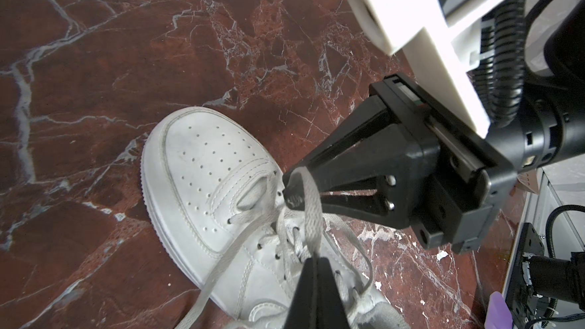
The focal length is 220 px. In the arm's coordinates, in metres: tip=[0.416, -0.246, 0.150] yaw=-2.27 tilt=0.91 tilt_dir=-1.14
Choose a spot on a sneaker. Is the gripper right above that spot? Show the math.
Sneaker: at (231, 234)
Where the gripper would land: (267, 255)
Offset right in the picture ≈ -0.022 m
Offset up in the picture ≈ 0.013 m
Picture right, in the arm's axes = (cos(yaw), sin(yaw)) = (cos(-2.27), sin(-2.27)) = (-0.644, -0.765)
Picture up, in the arm's axes = (-sin(yaw), cos(yaw)) = (0.765, -0.644)
Move = offset right × picture right + offset up × picture up = -0.022 × (-0.644, -0.765) + 0.013 × (0.765, -0.644) = (0.024, 0.008) m
Goal = tip + move = (0.416, -0.246) + (0.024, 0.008) = (0.440, -0.238) m
Distance to move = √(0.024² + 0.008²) = 0.025 m
Lined up (within 0.02 m)? 0.025 ≥ 0.02, so no
